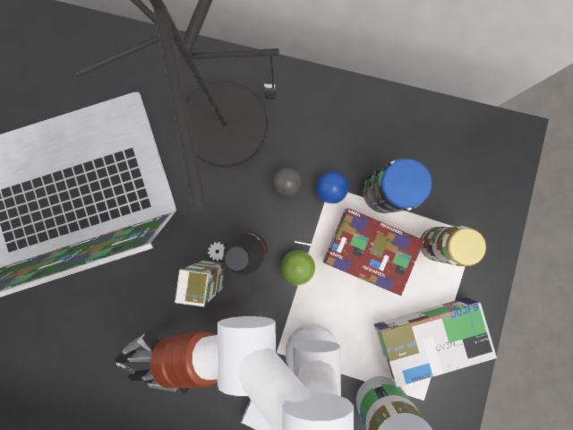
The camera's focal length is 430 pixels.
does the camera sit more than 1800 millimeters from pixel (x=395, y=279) No.
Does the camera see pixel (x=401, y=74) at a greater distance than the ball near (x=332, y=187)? Yes.
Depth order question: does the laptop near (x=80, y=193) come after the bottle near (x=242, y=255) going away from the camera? Yes.
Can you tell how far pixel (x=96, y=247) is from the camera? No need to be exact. 654 millimeters.
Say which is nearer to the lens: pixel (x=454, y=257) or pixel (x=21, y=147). Pixel (x=454, y=257).
